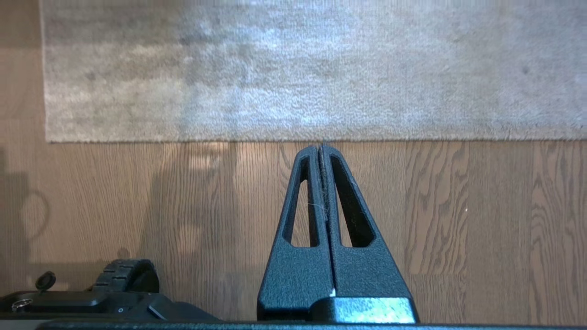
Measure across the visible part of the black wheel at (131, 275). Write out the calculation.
Actual span ≈ 10.1 cm
Endpoints: (100, 274), (156, 276)
Span in the image = √((156 − 100)² + (276 − 274)²) = 56 px
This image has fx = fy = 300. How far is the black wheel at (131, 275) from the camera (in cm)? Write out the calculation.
Distance from the camera = focal length × actual span ÷ span in the image = 300 × 10.1 ÷ 56 = 54.1 cm
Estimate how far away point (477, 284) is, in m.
0.589
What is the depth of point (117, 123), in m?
0.589
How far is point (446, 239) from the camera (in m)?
0.585
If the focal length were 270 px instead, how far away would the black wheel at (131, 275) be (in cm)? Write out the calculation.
Distance from the camera = focal length × actual span ÷ span in the image = 270 × 10.1 ÷ 56 = 48.7 cm
